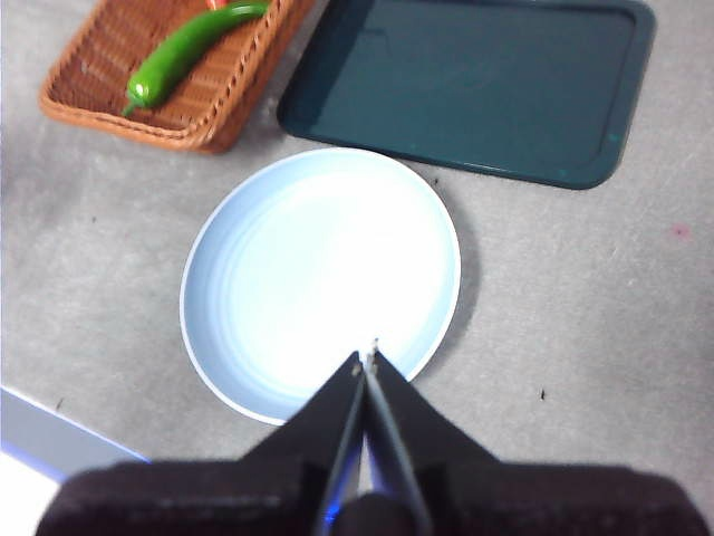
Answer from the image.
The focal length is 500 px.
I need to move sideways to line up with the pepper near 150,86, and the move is 18.1 centimetres left.
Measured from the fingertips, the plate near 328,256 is 25.1 centimetres away.
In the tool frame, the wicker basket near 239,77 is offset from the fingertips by 9.4 centimetres left, 6.7 centimetres up and 29.3 centimetres forward.
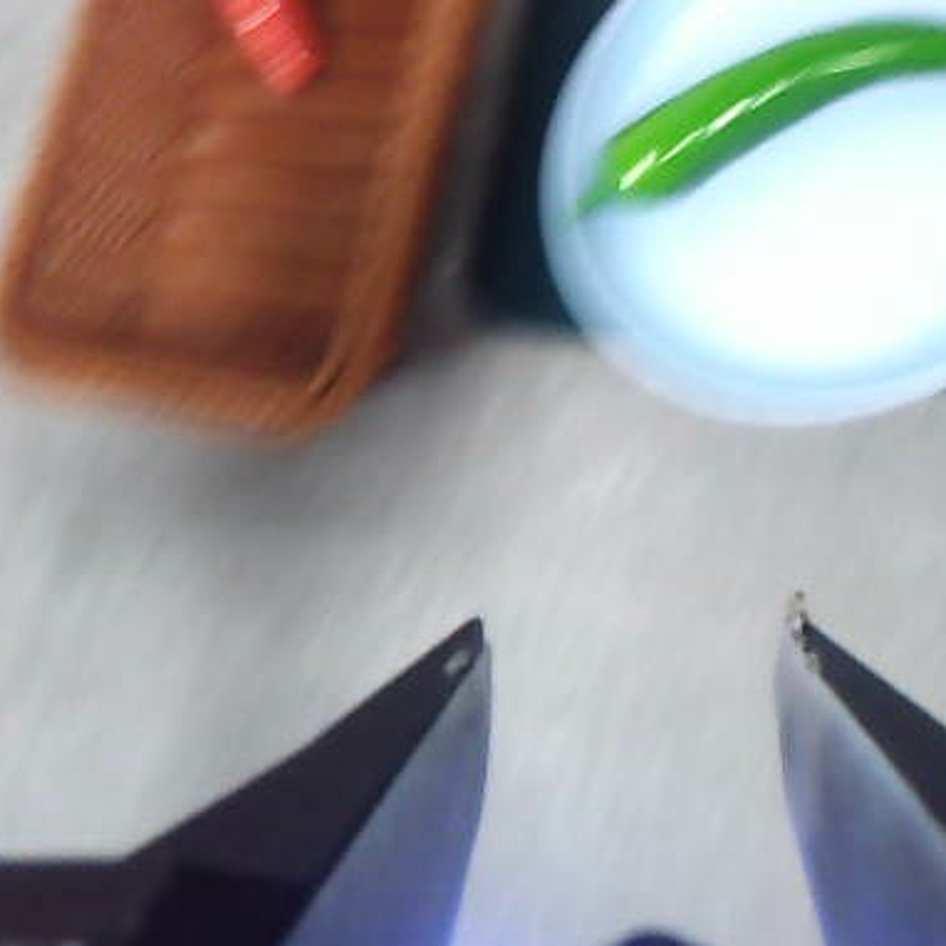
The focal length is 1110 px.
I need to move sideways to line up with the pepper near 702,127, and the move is 2.3 centimetres right.
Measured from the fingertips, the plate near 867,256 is 29.3 centimetres away.
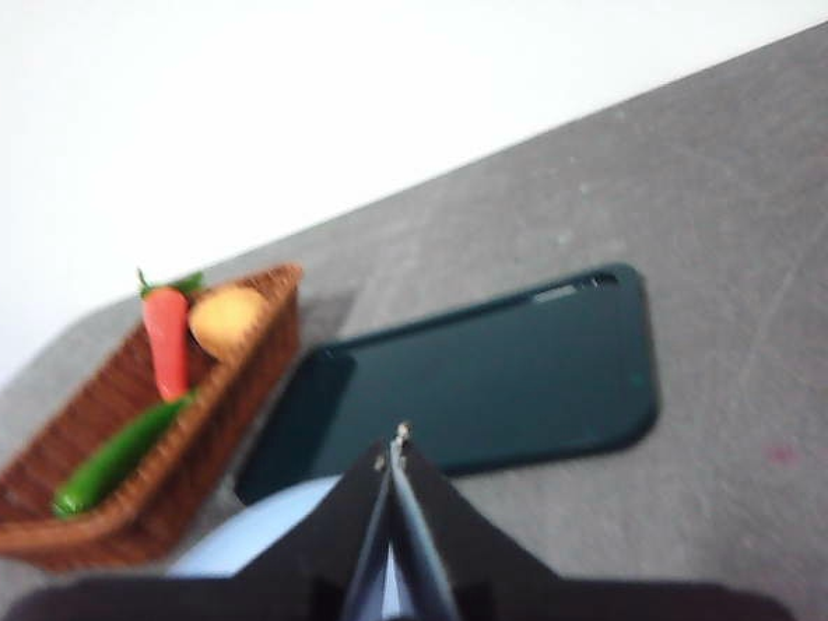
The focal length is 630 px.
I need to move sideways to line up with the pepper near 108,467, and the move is 20.1 centimetres left.
